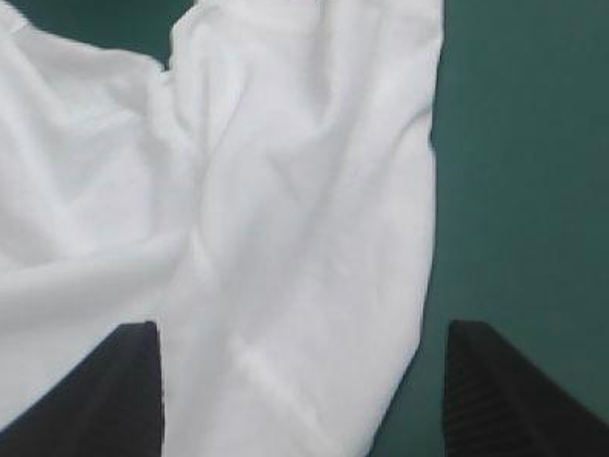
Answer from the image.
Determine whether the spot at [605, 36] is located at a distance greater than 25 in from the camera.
no

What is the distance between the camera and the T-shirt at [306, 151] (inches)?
Roughly 12.3 in from the viewpoint.

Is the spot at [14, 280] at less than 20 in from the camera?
yes

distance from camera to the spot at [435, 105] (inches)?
I'd say 12.4 in.

